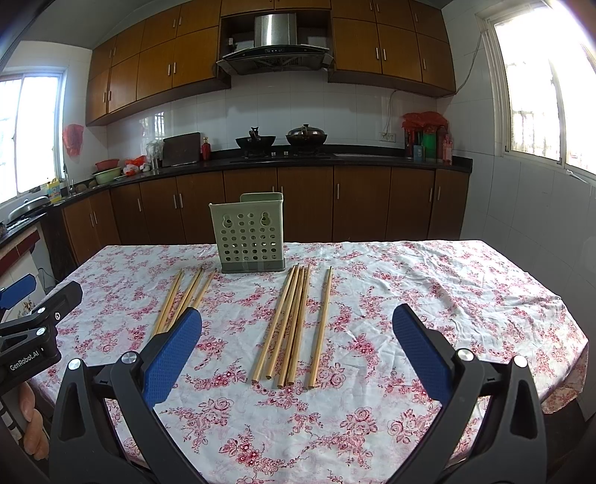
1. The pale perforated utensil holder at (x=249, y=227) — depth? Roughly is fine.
16 in
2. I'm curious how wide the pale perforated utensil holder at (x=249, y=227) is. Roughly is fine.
5 in
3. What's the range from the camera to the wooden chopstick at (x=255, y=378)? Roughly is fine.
9 in
